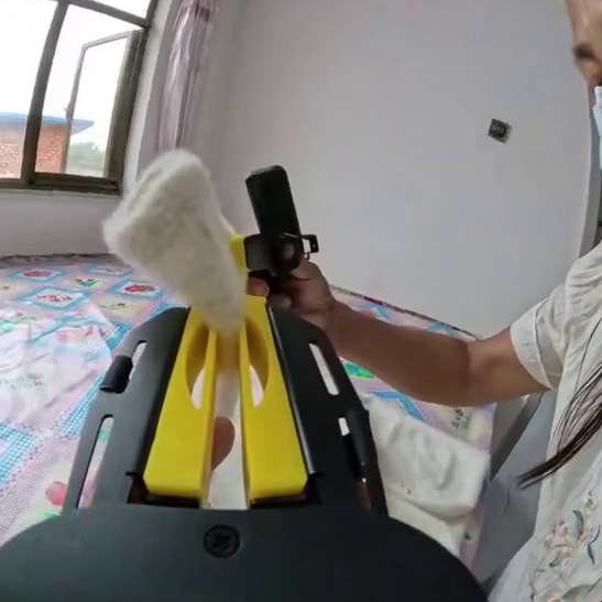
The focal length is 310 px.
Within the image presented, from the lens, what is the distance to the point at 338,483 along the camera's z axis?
0.064 m

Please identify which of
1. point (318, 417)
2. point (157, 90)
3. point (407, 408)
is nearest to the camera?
point (318, 417)

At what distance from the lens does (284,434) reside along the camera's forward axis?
0.073m

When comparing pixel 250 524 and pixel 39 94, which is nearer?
pixel 250 524

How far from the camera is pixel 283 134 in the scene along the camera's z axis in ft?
5.737

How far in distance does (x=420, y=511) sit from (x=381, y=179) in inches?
59.26

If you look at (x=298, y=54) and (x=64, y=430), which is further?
(x=298, y=54)

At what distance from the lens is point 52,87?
3.647ft

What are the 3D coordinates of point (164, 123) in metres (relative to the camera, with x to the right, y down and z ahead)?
(-0.780, -1.091, 1.569)

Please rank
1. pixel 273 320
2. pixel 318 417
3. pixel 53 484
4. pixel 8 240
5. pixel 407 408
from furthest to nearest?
pixel 8 240 > pixel 407 408 > pixel 53 484 > pixel 273 320 > pixel 318 417

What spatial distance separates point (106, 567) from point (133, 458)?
0.090 feet

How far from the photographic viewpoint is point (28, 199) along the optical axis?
1.124 m

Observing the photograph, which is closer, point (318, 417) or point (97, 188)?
point (318, 417)

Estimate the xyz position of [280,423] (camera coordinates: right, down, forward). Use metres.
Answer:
(-0.005, 0.031, 0.075)

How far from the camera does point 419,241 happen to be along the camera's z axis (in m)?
1.537

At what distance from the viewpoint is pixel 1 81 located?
0.845 metres

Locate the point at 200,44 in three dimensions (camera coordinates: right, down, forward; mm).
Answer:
(-538, -1625, 1480)

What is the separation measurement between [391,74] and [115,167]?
1.728 m

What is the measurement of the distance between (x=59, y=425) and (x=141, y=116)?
184.6 cm

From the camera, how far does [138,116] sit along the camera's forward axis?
1.533 m

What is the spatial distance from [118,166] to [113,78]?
602mm

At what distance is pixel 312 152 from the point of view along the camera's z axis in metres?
1.693

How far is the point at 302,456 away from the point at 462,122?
1760 mm
